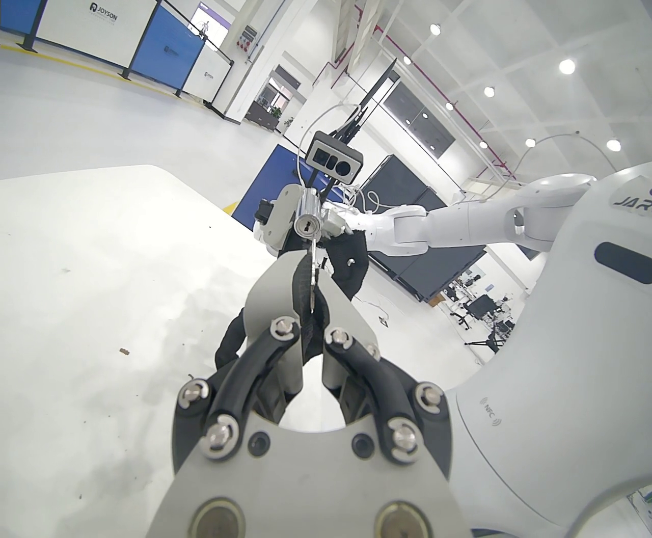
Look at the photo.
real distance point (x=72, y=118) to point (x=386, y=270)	4.62 meters
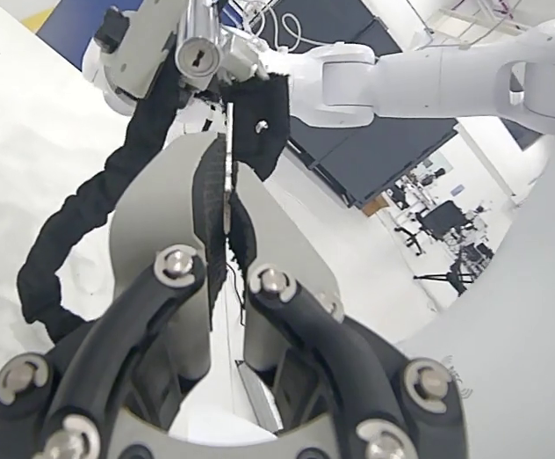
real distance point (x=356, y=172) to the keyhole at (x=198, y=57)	4.89 meters
